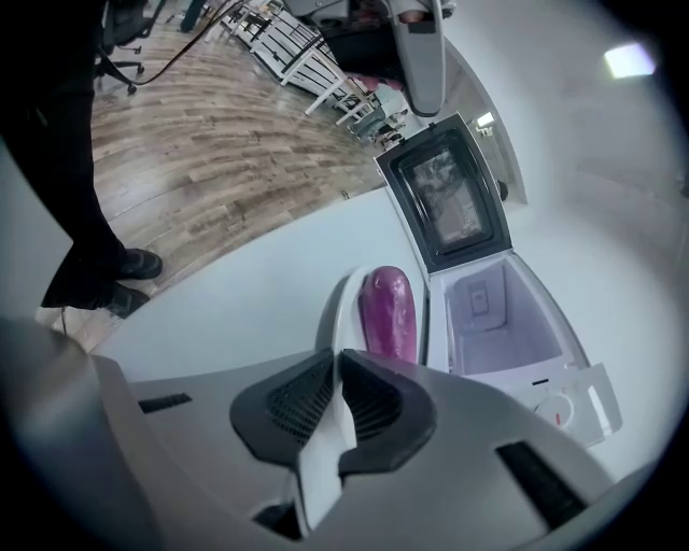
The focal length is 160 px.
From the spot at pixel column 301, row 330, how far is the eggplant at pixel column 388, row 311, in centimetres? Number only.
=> 7.0
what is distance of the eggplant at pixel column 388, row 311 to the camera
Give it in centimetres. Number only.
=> 12.8
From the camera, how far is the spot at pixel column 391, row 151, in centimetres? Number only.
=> 35.0
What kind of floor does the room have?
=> The room has a wood-look plank floor.
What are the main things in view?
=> Toy microwave, purple eggplant, white plate, gripper, person's legs, office chair
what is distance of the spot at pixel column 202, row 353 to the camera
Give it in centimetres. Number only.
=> 5.6
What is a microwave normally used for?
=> Heating food
